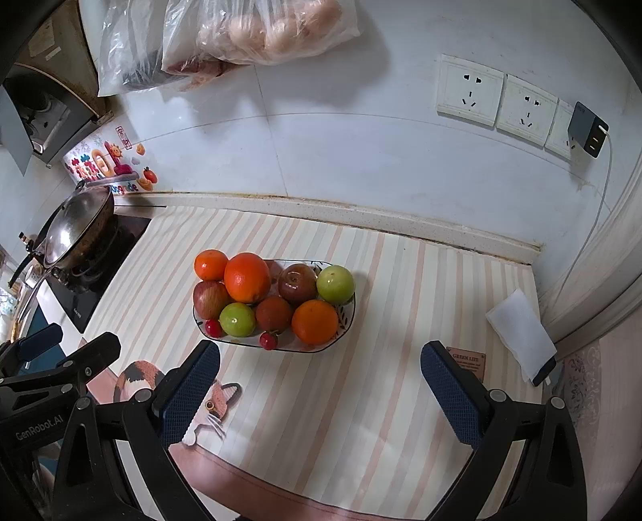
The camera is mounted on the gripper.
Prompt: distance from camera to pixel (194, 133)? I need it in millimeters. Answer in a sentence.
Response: The camera is separated from pixel (194, 133) by 406 millimeters.

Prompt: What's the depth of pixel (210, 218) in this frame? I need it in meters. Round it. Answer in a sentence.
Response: In camera coordinates, pixel (210, 218) has a depth of 0.56 meters.

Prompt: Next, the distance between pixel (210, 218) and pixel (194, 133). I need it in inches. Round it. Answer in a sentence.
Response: The distance from pixel (210, 218) to pixel (194, 133) is 9 inches.

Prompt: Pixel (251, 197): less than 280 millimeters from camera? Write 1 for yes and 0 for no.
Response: 0

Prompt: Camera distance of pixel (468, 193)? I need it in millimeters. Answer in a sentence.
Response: Pixel (468, 193) lies at roughly 347 millimeters from the camera.

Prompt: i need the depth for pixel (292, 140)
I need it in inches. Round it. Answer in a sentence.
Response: The range from the camera to pixel (292, 140) is 15 inches.

